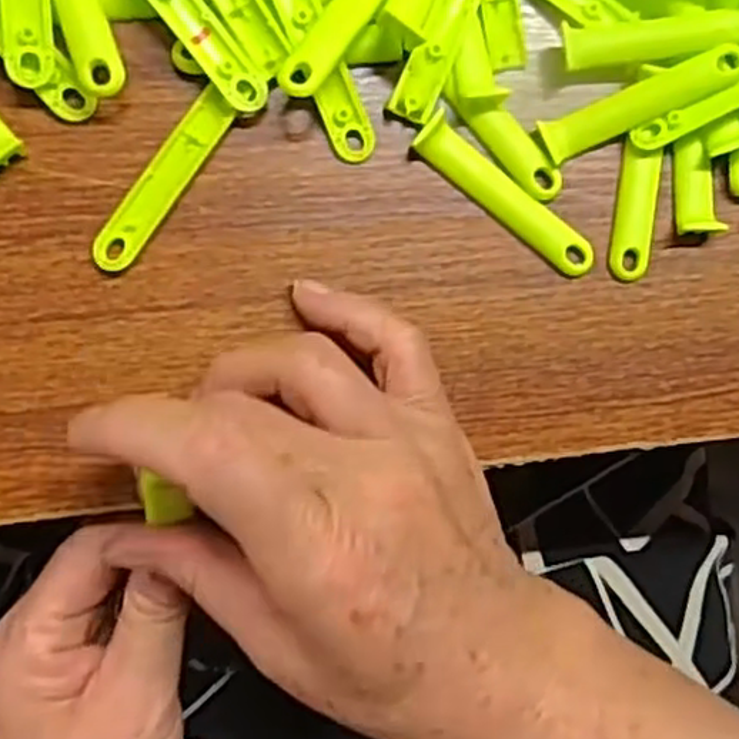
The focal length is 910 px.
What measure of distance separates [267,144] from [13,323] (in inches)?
3.92

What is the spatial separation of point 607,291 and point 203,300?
0.140 metres

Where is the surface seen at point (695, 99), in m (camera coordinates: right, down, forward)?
(0.115, -0.095, 0.302)

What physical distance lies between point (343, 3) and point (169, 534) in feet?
0.588

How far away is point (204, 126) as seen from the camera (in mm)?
305

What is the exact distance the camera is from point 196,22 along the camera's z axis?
0.295 m

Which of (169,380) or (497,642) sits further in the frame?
(169,380)

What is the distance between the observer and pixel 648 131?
0.308m

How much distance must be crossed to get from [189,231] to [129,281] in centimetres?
2.5

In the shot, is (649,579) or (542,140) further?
(649,579)

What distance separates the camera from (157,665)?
328 mm

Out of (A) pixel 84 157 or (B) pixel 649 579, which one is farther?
(B) pixel 649 579

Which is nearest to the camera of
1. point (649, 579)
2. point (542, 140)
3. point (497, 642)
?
point (497, 642)

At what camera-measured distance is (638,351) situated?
1.052ft

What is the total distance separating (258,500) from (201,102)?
0.139m

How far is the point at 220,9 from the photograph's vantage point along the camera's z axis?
29.5 cm

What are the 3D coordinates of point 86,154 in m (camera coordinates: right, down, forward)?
(-0.094, -0.072, 0.308)

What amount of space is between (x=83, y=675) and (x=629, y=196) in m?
0.245

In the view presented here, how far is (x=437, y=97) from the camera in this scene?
302 mm

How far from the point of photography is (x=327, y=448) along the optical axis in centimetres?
26.4

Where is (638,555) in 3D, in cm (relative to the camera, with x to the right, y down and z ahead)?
(13.6, 9.2, 46.3)

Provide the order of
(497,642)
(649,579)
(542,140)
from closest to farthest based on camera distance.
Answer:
(497,642)
(542,140)
(649,579)

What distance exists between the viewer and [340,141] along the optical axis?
12.15 inches
